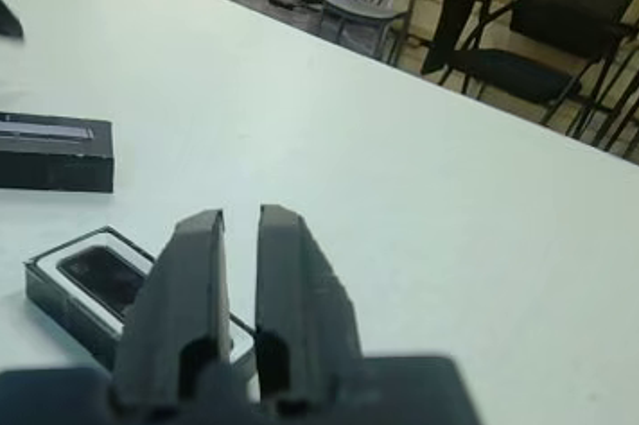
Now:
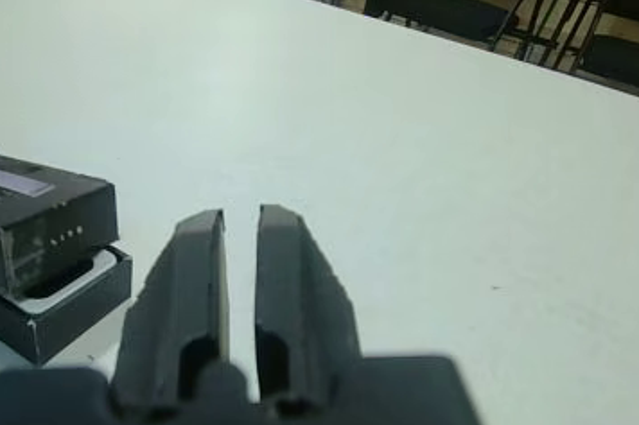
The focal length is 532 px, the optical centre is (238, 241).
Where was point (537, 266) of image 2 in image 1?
[634, 383]
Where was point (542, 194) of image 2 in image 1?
[633, 303]
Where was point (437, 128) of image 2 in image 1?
[525, 220]
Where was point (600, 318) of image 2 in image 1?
out of view
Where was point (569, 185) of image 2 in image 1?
out of view
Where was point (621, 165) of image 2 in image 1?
out of view
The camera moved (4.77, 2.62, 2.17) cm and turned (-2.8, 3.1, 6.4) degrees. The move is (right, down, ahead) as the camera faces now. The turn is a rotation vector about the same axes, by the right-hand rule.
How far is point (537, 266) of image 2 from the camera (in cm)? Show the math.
Match in image 1: (634, 383)
Lens distortion: small
With the camera's turn undone = (634, 383) rotated by (2.8, -3.1, -6.4) degrees = (599, 310)
Shift in x = 599 - 537 = 62 px
Pixels from centre = 599 - 238 = 361 px
Depth = (focal length · move right - pixels from centre · move ahead) / shift = (532 · 4.77 - 361 · 2.17) / 62 = (2537.64 - 783.37) / 62 = 1754.27 / 62 = 28.3 cm
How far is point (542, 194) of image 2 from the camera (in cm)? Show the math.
Match in image 1: (633, 303)
Lens distortion: small
With the camera's turn undone = (633, 303) rotated by (2.8, -3.1, -6.4) degrees = (592, 234)
Shift in x = 592 - 542 = 50 px
Pixels from centre = 592 - 238 = 354 px
Depth = (focal length · move right - pixels from centre · move ahead) / shift = (532 · 4.77 - 354 · 2.17) / 50 = (2537.64 - 768.18) / 50 = 1769.46 / 50 = 35.4 cm
